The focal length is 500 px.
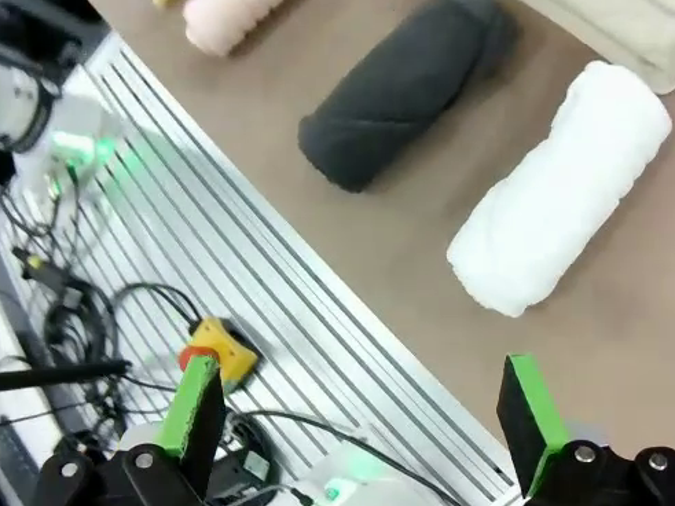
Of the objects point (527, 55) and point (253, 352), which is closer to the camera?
point (527, 55)

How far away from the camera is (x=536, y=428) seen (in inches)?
3.96

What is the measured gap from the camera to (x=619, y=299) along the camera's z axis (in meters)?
0.361

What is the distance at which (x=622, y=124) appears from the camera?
30.7 centimetres

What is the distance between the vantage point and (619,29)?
12.48 inches

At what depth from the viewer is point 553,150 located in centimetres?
33.5

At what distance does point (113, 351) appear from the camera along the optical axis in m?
0.758

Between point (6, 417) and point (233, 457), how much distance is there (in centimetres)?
63.0

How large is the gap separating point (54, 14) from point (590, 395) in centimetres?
202.6

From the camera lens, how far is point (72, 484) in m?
0.081

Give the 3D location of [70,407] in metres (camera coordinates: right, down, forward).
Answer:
(-0.486, 0.280, 0.783)

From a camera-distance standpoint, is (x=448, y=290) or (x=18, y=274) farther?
(x=18, y=274)

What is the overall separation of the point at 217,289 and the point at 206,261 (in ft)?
0.147

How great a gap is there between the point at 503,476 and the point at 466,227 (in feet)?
1.126

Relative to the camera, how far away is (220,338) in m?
0.615

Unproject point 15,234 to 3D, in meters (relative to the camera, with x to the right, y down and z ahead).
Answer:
(-0.682, -0.034, 0.900)

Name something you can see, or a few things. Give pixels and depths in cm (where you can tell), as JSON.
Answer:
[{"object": "white towel", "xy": [562, 187], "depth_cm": 32.1}, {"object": "red stop button", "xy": [219, 348]}, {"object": "ribbed metal rail", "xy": [277, 299], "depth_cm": 65.3}]

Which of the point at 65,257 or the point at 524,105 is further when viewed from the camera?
the point at 65,257
